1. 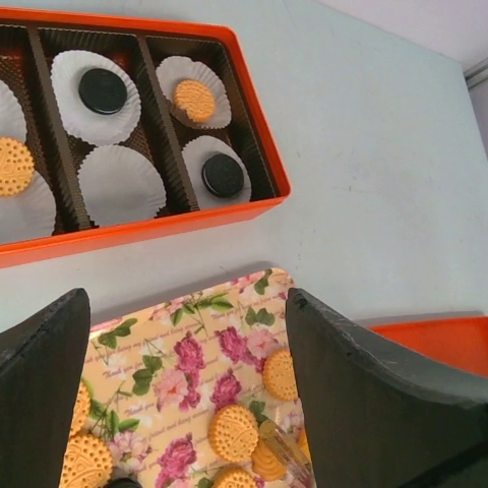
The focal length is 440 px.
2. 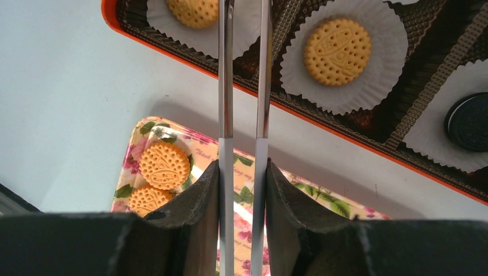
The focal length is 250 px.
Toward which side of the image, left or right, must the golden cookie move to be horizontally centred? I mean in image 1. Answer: Right.
